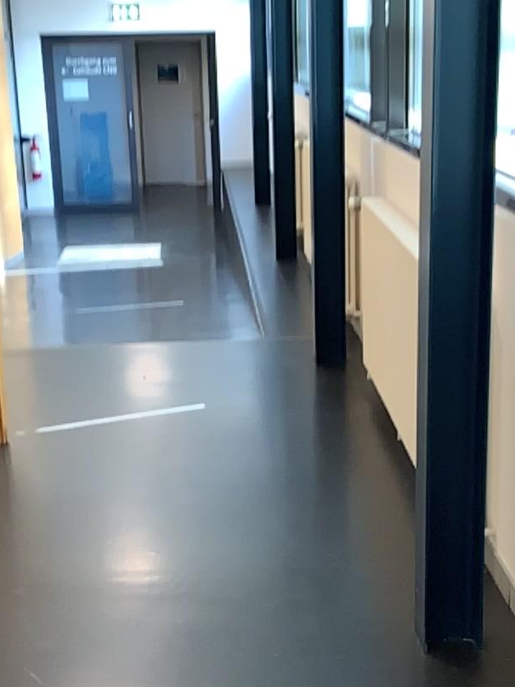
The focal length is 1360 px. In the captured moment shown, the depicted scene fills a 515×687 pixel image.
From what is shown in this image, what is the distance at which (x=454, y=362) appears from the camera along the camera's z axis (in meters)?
3.90

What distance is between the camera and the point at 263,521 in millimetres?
4423

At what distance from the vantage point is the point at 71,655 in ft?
11.5

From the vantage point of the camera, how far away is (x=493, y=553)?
3939 mm

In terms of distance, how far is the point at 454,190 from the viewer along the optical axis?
3.97 metres

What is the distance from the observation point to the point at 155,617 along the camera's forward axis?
3.71 m

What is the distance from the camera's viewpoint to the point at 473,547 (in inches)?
149

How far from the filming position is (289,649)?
3504mm
